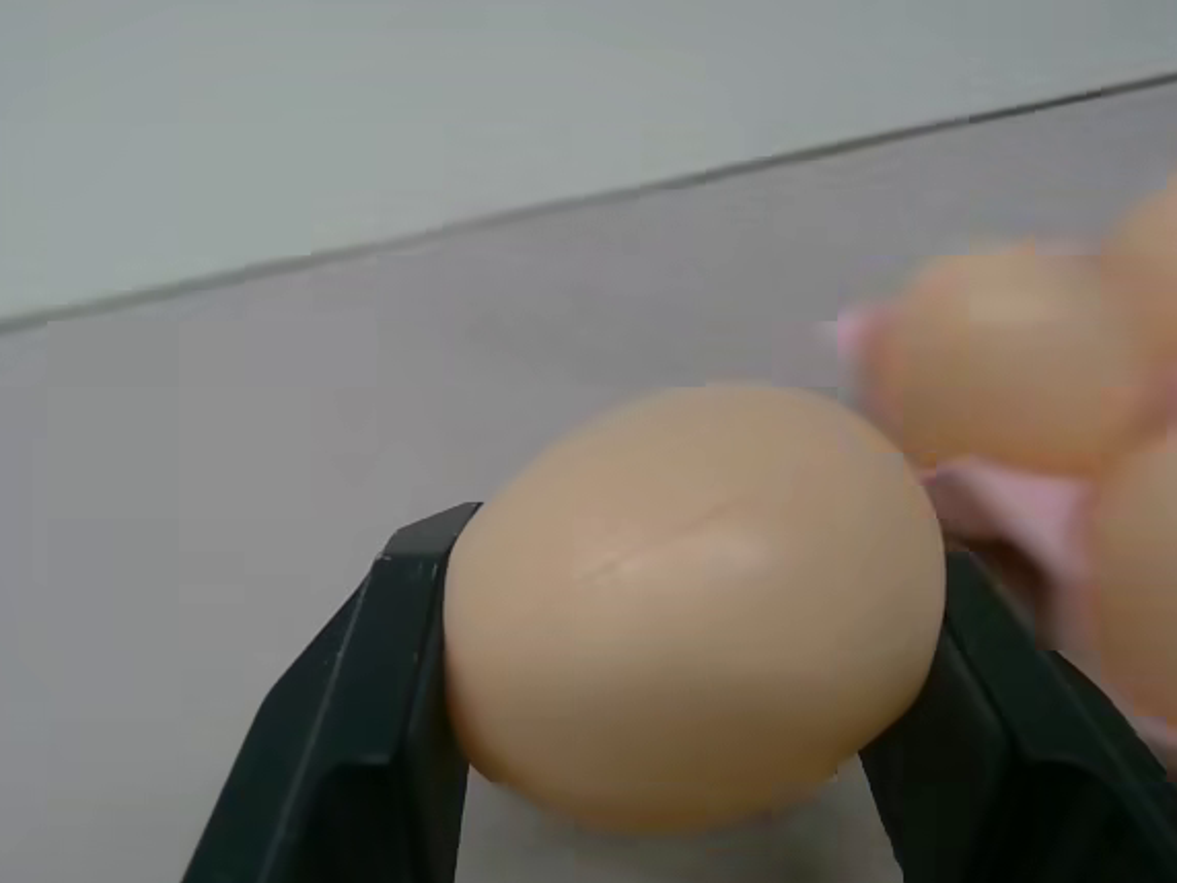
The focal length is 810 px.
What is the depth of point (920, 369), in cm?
12.1
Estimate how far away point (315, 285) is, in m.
0.19
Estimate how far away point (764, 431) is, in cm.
7.1
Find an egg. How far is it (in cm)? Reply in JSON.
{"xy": [694, 604], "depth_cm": 6.3}
